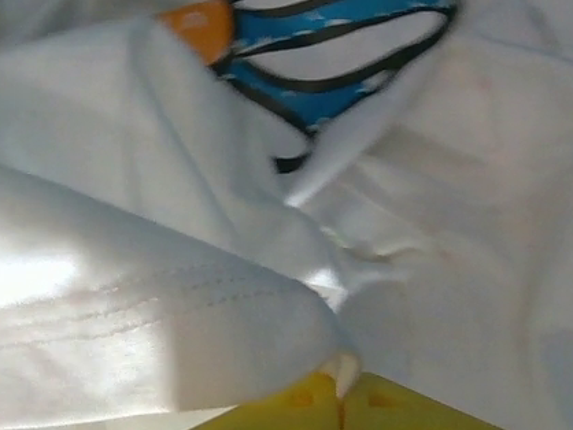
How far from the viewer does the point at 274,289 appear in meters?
0.103

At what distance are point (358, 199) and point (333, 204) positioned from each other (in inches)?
0.53

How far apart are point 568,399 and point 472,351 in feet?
0.135

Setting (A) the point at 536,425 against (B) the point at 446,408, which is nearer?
(B) the point at 446,408

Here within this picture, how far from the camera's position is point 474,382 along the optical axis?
8.53 inches

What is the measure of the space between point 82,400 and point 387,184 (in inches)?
7.11

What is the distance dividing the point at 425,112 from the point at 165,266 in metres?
0.200

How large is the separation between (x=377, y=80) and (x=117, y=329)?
18.4cm

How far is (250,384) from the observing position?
0.329 ft

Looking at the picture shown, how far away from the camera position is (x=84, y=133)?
195 mm

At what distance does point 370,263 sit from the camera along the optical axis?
0.246m

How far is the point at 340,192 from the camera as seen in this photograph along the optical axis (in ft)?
0.845

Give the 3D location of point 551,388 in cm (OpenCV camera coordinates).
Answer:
(10.8, 7.1, 21.0)

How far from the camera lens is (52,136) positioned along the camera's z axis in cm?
19.9

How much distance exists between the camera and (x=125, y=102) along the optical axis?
0.195 m

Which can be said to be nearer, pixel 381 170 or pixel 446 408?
pixel 446 408

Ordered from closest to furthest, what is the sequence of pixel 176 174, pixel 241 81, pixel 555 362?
1. pixel 176 174
2. pixel 555 362
3. pixel 241 81

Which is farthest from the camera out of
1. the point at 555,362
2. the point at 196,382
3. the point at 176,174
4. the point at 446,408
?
the point at 555,362

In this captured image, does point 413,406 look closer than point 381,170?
Yes

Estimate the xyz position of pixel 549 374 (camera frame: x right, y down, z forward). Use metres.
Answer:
(0.108, 0.066, 0.212)

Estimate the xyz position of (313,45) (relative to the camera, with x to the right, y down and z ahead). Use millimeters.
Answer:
(13, -83, 259)

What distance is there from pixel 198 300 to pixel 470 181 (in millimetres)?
188

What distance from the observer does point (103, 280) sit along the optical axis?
0.347 feet
